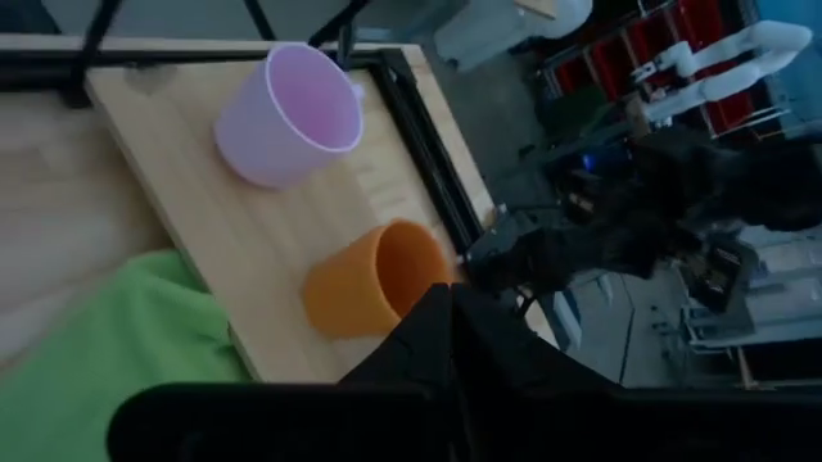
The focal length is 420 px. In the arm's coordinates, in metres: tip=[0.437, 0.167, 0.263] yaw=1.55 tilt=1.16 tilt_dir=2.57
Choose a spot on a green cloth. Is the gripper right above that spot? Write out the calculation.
Green cloth: pixel (144, 339)
Going straight down, the gripper lands at: (122, 403)
Error right in the image: about -0.001 m
Error up in the image: about 0.037 m
Image right, in the arm's axes = (cos(yaw), sin(yaw)) = (cos(1.55), sin(1.55)) = (0.021, 1.000)
Image up, in the arm's axes = (-sin(yaw), cos(yaw)) = (-1.000, 0.021)
Move = error right * image right + error up * image up = -0.001 * (0.021, 1.000) + 0.037 * (-1.000, 0.021) = (-0.037, 0.000) m
New position = tip + move = (0.437, 0.167) + (-0.037, 0.000) = (0.400, 0.167) m
Length of the move = sqrt((-0.037)^2 + 0.000^2) = 0.037 m
Lined up (within 0.02 m)? 0.037 >= 0.02, so no
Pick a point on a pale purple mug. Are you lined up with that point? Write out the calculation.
Pale purple mug: pixel (270, 135)
Going straight down, the gripper lands at: (122, 403)
Error right in the image: about 0.011 m
Error up in the image: about 0.167 m
Image right, in the arm's axes = (cos(yaw), sin(yaw)) = (cos(1.55), sin(1.55)) = (0.021, 1.000)
Image up, in the arm's axes = (-sin(yaw), cos(yaw)) = (-1.000, 0.021)
Move = error right * image right + error up * image up = 0.011 * (0.021, 1.000) + 0.167 * (-1.000, 0.021) = (-0.167, 0.015) m
New position = tip + move = (0.437, 0.167) + (-0.167, 0.015) = (0.270, 0.182) m
Length of the move = sqrt((-0.167)^2 + 0.015^2) = 0.168 m
Lined up (within 0.02 m)? 0.168 >= 0.02, so no
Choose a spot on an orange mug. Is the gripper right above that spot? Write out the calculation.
Orange mug: pixel (364, 288)
Going straight down, the gripper lands at: (122, 403)
Error right in the image: about 0.097 m
Error up in the image: about 0.080 m
Image right, in the arm's axes = (cos(yaw), sin(yaw)) = (cos(1.55), sin(1.55)) = (0.021, 1.000)
Image up, in the arm's axes = (-sin(yaw), cos(yaw)) = (-1.000, 0.021)
Move = error right * image right + error up * image up = 0.097 * (0.021, 1.000) + 0.080 * (-1.000, 0.021) = (-0.078, 0.099) m
New position = tip + move = (0.437, 0.167) + (-0.078, 0.099) = (0.359, 0.266) m
Length of the move = sqrt((-0.078)^2 + 0.099^2) = 0.126 m
Lined up (within 0.02 m)? 0.126 >= 0.02, so no
